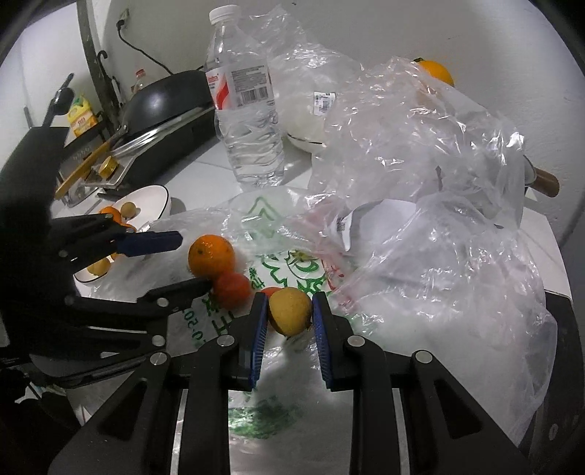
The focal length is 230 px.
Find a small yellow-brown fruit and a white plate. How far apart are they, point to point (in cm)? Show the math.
Small yellow-brown fruit: pixel (291, 307), depth ≈ 10.8 cm
White plate: pixel (151, 200), depth ≈ 28.2 cm
Difference in the image plane ≈ 22.2 cm
Depth difference = 28.2 − 10.8 = 17.4 cm
Total distance = √(difference in the image plane² + depth difference²) = √(22.2² + 17.4²) = 28.2 cm
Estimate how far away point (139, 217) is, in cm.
27.8
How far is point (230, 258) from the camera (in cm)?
17.4
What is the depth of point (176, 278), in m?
0.193
